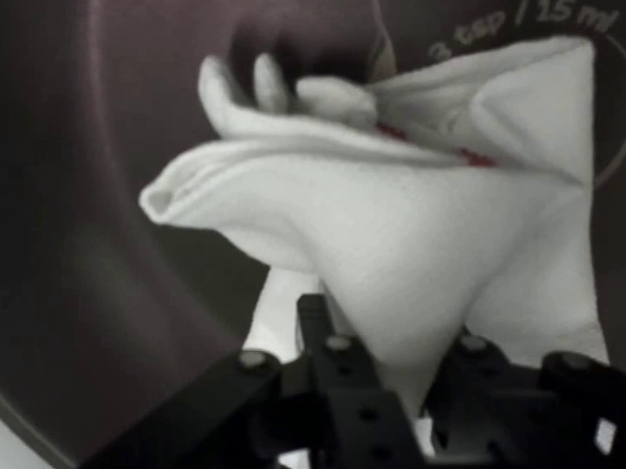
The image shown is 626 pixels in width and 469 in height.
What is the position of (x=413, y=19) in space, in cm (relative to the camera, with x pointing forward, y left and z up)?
(15.5, -2.5, 5.4)

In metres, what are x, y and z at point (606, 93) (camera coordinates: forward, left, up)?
(0.160, -0.074, 0.036)

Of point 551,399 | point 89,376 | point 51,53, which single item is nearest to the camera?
point 551,399

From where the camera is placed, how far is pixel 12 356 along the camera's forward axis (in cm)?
16.3

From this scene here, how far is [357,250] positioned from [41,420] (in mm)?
107

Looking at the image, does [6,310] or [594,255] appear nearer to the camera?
[6,310]

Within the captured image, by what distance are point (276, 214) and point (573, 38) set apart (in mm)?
81

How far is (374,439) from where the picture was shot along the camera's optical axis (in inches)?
3.54

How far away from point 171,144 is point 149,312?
0.192ft

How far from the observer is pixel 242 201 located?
0.148 meters

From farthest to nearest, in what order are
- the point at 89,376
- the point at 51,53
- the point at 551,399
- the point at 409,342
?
1. the point at 89,376
2. the point at 51,53
3. the point at 409,342
4. the point at 551,399

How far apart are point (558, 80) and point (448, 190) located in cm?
4.0

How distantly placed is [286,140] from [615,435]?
91 millimetres

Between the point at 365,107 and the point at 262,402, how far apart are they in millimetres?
79

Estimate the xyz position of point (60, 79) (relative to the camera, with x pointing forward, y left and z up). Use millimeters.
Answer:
(163, 71, 44)

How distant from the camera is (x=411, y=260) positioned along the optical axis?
137 millimetres

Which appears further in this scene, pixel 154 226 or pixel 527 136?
pixel 154 226

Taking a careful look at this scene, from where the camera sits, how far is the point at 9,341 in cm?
16.3

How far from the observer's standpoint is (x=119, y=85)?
16.9 centimetres

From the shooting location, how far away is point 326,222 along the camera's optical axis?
14.2cm

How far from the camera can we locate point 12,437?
0.210 metres

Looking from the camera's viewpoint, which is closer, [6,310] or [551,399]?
[551,399]

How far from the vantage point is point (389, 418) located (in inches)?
3.75
